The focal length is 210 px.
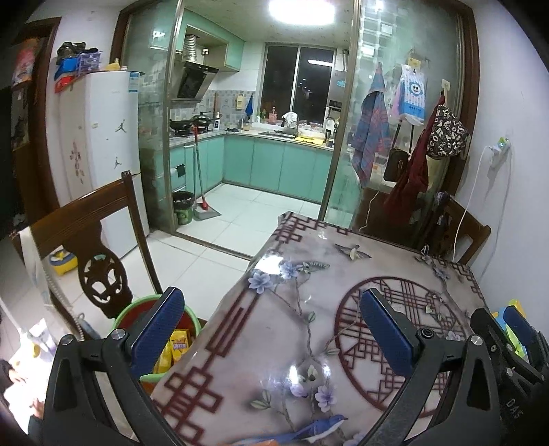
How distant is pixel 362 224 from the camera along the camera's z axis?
124.5 centimetres

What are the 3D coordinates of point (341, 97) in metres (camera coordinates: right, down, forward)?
(0.997, -1.809, 2.455)

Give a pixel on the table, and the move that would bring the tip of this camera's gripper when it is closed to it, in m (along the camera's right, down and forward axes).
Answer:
(309, 274), offset (0.102, 0.097, 0.412)

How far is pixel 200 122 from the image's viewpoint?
7.775ft

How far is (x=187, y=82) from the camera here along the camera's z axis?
6.488 feet

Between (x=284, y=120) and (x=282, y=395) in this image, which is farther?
(x=284, y=120)

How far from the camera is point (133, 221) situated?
1.798 feet

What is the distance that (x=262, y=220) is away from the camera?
7.339 feet

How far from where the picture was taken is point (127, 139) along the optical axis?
1211 mm

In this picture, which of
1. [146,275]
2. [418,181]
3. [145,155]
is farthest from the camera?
[145,155]

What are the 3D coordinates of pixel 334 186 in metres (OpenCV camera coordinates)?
(0.385, -0.238, 1.230)

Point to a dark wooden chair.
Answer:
[86,237]

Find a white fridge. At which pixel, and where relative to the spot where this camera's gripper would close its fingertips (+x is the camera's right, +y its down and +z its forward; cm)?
[106,154], offset (-113.0, -52.0, 93.3)

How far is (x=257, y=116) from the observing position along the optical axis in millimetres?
2990

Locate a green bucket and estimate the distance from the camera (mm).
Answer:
(125, 314), 428 mm

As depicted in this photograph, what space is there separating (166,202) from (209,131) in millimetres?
1328

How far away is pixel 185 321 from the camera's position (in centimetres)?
50.0

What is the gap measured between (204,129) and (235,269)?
1.956 meters

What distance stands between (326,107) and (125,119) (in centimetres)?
260.0

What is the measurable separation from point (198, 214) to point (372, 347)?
201.5cm

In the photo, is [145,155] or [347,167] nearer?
[347,167]
